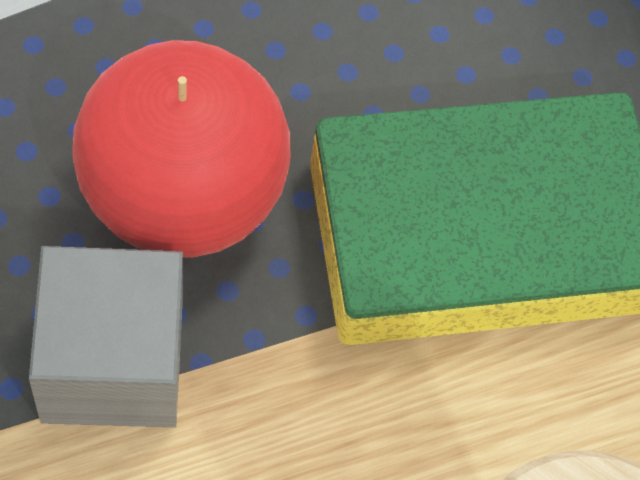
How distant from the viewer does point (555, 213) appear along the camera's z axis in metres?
0.48

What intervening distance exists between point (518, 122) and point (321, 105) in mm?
73

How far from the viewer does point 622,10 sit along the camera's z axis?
21.97 inches

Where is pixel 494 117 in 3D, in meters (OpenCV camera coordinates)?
(0.058, -0.041, 0.498)

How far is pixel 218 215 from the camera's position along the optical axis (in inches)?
17.98

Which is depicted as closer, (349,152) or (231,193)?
(231,193)

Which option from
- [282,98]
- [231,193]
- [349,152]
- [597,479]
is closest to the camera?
[597,479]

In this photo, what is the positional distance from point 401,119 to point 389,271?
0.183 ft

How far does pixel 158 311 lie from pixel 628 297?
0.507ft

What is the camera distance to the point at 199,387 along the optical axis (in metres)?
0.48

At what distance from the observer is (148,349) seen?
438 millimetres

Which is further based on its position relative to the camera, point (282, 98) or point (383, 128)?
point (282, 98)

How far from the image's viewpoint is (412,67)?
0.54 meters

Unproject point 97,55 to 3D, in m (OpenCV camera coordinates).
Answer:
(-0.079, -0.066, 0.531)

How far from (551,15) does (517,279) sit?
0.420 ft

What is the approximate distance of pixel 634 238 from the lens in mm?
483

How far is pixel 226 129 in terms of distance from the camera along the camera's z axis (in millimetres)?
452
